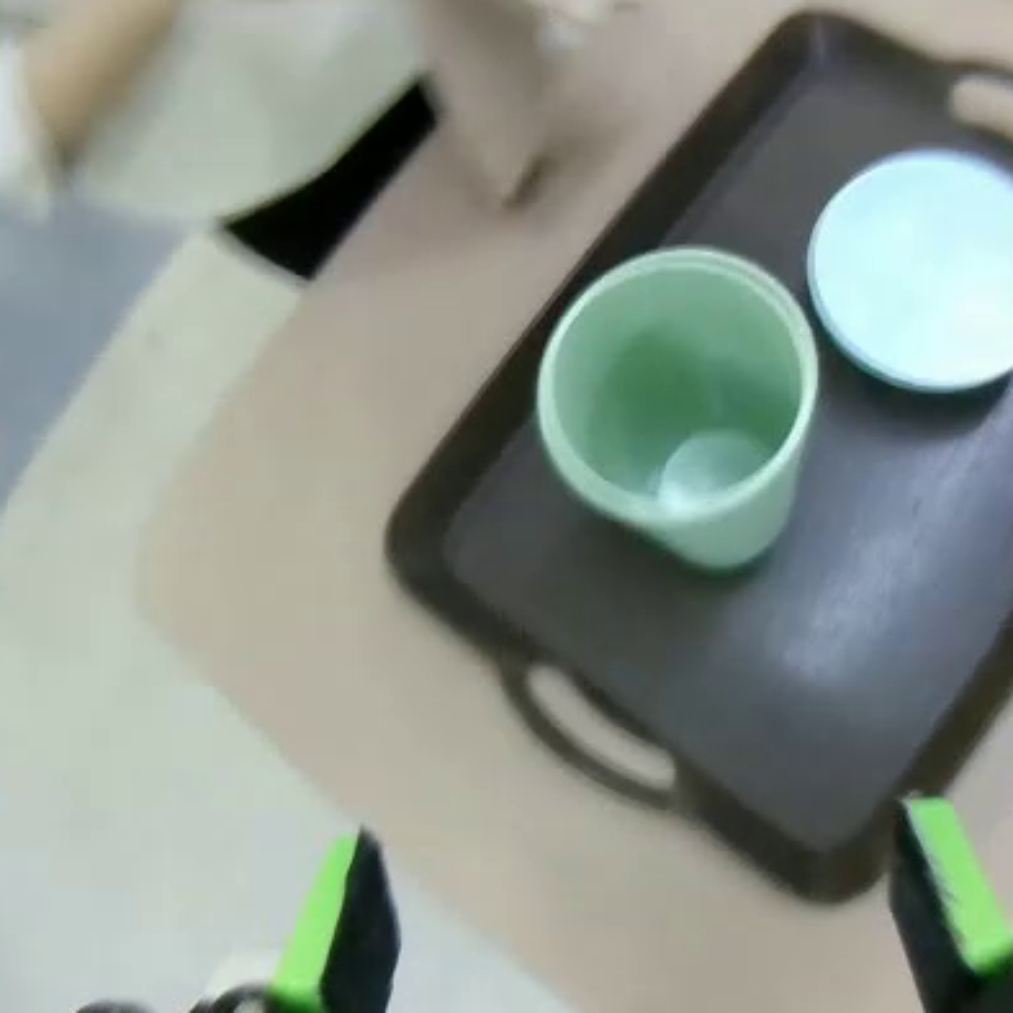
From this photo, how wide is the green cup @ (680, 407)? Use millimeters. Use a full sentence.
The breadth of the green cup @ (680, 407) is about 92 millimetres.

